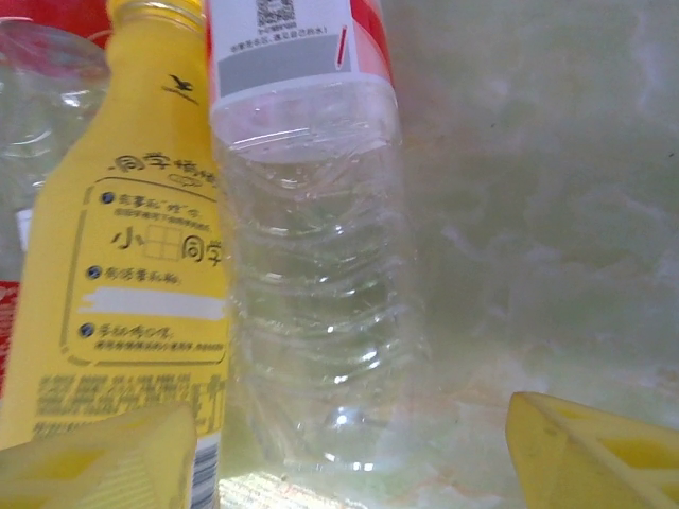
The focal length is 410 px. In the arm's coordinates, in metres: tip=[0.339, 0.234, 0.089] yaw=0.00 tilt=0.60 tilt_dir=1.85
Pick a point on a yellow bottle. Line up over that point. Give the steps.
Yellow bottle: pixel (138, 265)
Spot straight below the gripper: (384, 371)
Offset right in the image: about -0.063 m
Offset up in the image: about 0.038 m
Image right, in the arm's axes = (cos(yaw), sin(yaw)) = (cos(0.00), sin(0.00)) = (1.000, 0.000)
Image up, in the arm's axes = (-sin(yaw), cos(yaw)) = (0.000, 1.000)
Move = offset right * image right + offset up * image up = -0.063 * (1.000, 0.000) + 0.038 * (0.000, 1.000) = (-0.063, 0.038) m
Target = tip + move = (0.339, 0.234) + (-0.063, 0.038) = (0.276, 0.272) m
Distance to move = sqrt((-0.063)^2 + 0.038^2) = 0.074 m
Lined up before the move (within 0.02 m)? 0.074 >= 0.02, so no
